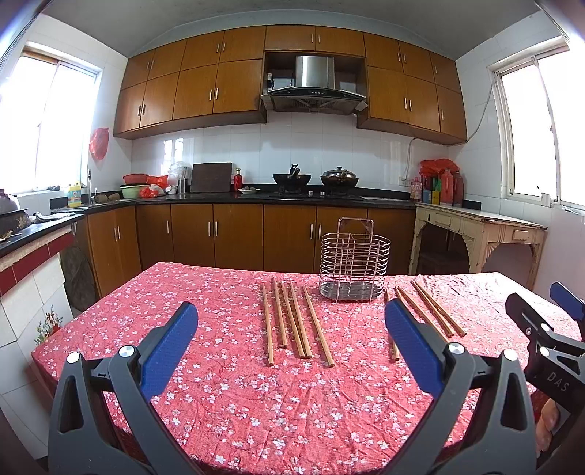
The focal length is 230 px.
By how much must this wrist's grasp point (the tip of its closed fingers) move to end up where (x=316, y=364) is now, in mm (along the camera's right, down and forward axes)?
(35, 145, 153)

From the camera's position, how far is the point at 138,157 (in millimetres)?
2062

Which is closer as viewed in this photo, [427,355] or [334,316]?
[427,355]

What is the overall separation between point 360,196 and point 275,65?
1.565 m

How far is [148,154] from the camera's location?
205.8 cm

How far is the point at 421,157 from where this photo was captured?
2.015 meters

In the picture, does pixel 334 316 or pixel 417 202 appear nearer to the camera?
pixel 334 316

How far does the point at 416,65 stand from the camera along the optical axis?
1.451m

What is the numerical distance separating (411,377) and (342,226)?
4.662 ft

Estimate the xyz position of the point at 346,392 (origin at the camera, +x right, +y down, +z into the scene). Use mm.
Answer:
(68, 194, 226)

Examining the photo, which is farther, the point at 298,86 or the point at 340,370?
the point at 298,86

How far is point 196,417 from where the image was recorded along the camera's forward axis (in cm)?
17.3

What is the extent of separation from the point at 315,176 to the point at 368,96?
91.6 cm

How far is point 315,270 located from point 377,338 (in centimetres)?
137.3

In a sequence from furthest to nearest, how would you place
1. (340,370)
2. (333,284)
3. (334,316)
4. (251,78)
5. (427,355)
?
1. (251,78)
2. (333,284)
3. (334,316)
4. (340,370)
5. (427,355)

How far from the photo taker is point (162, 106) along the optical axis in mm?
1594

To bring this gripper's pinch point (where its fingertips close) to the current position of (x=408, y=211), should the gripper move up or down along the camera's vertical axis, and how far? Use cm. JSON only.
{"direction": "up", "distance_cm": 23.7}

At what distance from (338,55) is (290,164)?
1178mm

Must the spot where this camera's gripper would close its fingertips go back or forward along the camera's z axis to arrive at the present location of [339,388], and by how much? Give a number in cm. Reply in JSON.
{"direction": "forward", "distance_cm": 10.3}

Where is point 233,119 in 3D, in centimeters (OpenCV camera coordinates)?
(-53.2, -108.3, 181.9)

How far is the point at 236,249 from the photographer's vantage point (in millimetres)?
1669

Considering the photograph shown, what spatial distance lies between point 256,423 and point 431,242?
184.4 cm

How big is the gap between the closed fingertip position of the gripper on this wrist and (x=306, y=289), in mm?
391

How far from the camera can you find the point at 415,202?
172.4 cm

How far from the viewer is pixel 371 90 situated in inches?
61.10

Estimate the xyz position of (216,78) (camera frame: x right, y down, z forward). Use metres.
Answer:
(-0.660, -1.397, 1.539)

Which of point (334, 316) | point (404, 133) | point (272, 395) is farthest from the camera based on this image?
point (404, 133)
